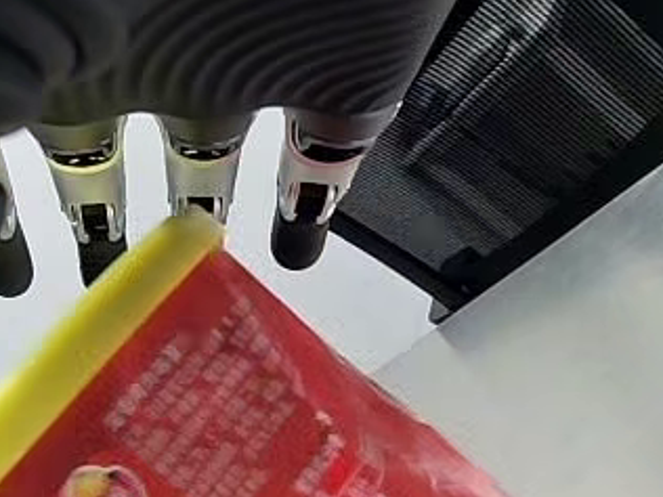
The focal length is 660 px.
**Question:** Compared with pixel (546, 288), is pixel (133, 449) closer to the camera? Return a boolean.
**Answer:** true

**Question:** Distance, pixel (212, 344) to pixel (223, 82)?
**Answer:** about 3.4 cm

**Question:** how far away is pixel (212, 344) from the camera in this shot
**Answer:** about 9.1 cm

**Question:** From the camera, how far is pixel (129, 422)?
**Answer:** about 8.3 cm

